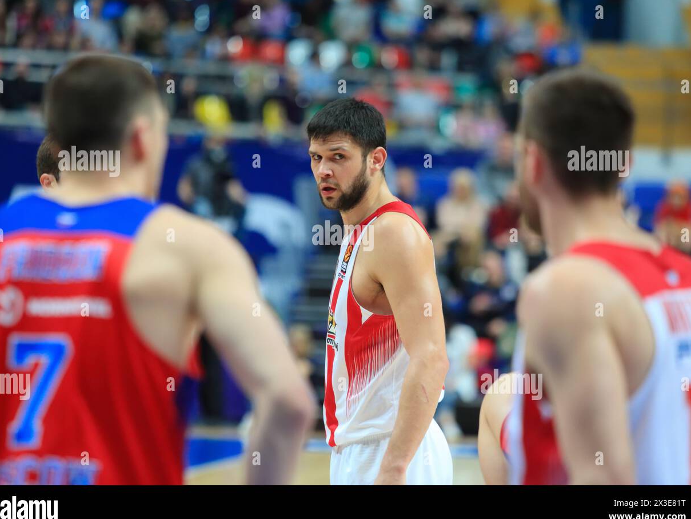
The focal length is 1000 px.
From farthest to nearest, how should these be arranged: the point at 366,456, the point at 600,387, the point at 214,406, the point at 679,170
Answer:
the point at 679,170
the point at 214,406
the point at 366,456
the point at 600,387

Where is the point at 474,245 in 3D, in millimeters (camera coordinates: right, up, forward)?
(1751, 194, 13544)

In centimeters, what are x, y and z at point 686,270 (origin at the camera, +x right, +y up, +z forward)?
(95, -3, 278)

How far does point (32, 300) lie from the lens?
106 inches

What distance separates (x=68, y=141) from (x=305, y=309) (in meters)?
11.8

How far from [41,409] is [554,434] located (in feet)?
4.49

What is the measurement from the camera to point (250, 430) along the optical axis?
8.62ft

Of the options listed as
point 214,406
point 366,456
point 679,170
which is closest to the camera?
point 366,456

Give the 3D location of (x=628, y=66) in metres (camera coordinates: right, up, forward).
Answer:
(5.85, 3.98, 20.67)

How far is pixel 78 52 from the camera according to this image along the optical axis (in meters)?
14.5

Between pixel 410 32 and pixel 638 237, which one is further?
pixel 410 32

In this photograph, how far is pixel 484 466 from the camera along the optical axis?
418 centimetres

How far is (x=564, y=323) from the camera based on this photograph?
2.45 metres

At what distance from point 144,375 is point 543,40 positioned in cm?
1692

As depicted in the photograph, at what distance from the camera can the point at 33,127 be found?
1403cm

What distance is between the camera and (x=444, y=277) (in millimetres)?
13636

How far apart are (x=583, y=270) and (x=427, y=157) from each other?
11.5m

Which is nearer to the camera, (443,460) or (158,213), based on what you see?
(158,213)

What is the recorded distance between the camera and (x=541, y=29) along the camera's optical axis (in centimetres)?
1902

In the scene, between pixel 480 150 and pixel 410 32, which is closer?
pixel 480 150

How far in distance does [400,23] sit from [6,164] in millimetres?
7897

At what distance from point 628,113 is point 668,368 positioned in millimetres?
702

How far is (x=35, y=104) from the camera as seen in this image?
1433cm
